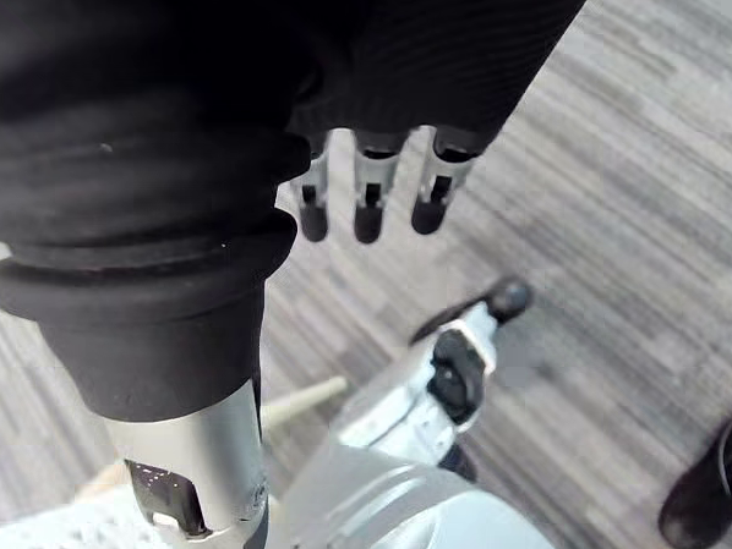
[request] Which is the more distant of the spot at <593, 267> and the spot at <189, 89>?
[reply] the spot at <593, 267>
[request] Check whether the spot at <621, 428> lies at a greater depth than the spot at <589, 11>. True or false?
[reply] false
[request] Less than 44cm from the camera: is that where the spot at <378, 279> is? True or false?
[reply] false
